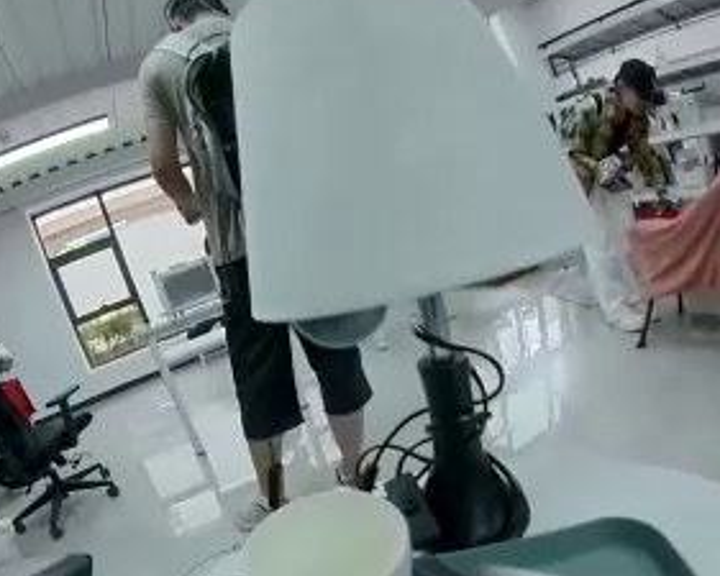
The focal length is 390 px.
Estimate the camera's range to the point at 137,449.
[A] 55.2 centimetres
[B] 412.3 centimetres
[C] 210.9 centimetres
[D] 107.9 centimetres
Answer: [C] 210.9 centimetres
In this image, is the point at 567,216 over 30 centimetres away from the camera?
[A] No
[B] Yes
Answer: [A] No
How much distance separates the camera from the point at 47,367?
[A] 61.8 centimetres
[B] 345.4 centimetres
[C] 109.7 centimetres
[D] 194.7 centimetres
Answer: [B] 345.4 centimetres
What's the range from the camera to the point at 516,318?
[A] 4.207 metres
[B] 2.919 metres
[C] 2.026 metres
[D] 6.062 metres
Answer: [B] 2.919 metres
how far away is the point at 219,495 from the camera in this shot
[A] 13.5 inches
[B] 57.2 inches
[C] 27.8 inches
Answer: [B] 57.2 inches
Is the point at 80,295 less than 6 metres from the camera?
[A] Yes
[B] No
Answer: [A] Yes
